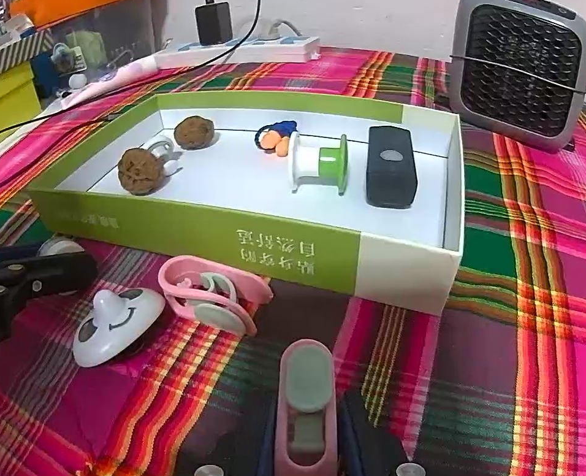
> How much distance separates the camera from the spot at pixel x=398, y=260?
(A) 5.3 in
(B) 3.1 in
(A) 5.3 in
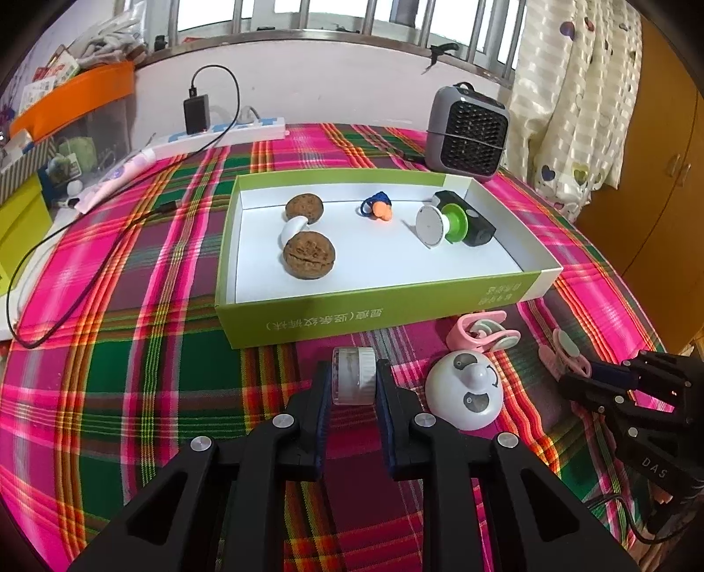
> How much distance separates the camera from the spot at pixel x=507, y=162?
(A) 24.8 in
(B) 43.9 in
(A) 24.8 in
